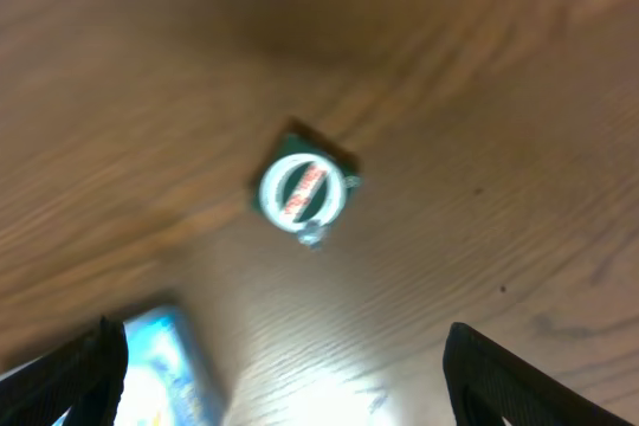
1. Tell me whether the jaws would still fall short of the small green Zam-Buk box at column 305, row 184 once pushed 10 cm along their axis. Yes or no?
Yes.
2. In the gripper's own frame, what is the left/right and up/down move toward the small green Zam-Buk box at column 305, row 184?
Right by 1.4 cm and down by 2.6 cm.
